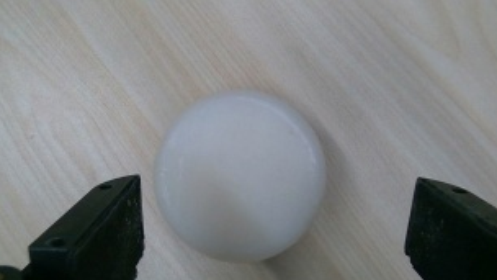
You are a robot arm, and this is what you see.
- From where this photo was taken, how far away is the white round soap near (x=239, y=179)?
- 12.8 cm
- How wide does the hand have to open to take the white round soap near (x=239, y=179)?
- 6.1 cm
